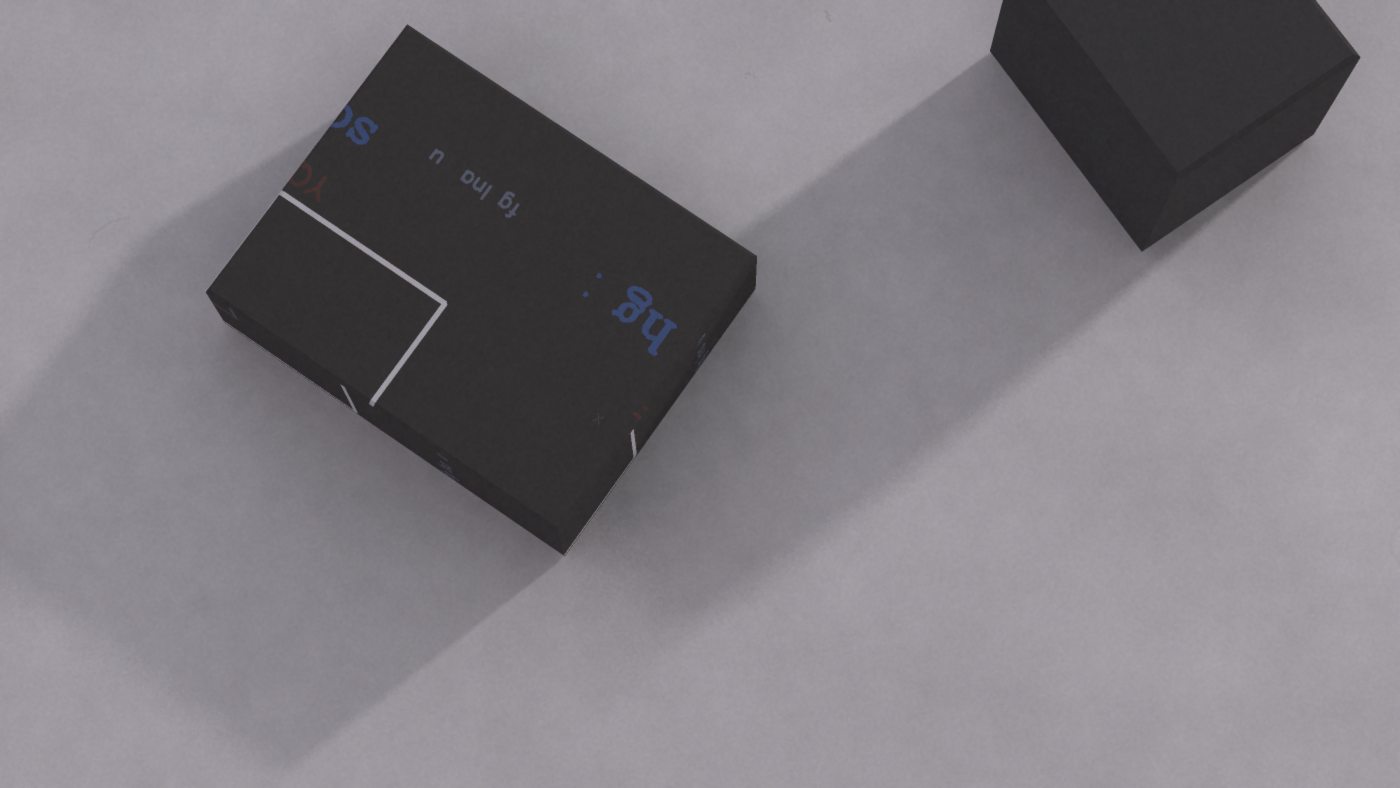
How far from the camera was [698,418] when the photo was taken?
2.072ft

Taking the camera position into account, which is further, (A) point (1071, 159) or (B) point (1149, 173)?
(A) point (1071, 159)

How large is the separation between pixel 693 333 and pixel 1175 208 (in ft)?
0.336

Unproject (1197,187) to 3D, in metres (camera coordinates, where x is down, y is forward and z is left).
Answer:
(-0.042, 0.611, -0.101)

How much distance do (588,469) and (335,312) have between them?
0.200 ft

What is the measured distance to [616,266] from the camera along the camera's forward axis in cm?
61.2

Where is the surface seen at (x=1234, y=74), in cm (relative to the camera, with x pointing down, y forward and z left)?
(-6.3, 59.5, -10.6)

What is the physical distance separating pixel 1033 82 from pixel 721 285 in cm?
8.3

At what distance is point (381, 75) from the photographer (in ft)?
2.039

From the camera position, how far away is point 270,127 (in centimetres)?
64.7

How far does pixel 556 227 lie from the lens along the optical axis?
61.4 centimetres

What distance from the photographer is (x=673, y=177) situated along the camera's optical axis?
644 millimetres

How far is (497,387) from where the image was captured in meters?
0.606

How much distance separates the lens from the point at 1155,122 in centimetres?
59.3

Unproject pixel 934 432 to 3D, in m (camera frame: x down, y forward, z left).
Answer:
(0.008, 0.631, -0.049)

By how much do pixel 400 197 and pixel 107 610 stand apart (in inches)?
4.14

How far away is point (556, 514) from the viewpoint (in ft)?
1.968

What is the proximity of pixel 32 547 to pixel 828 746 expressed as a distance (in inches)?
6.70

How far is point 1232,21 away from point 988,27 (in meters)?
0.069
